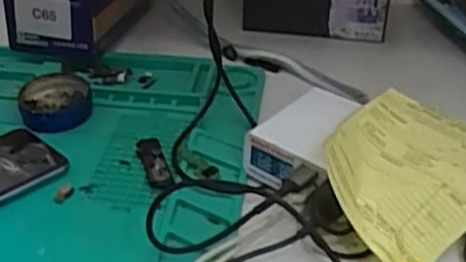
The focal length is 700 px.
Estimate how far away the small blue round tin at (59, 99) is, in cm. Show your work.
Edges: (17, 101), (92, 101)
True size ≈ 6.8 cm
Apparent size = 92 - 17 = 75 px
Distance from the camera = focal length × true size / apparent size = 700 × 6.8 / 75 = 63.5 cm
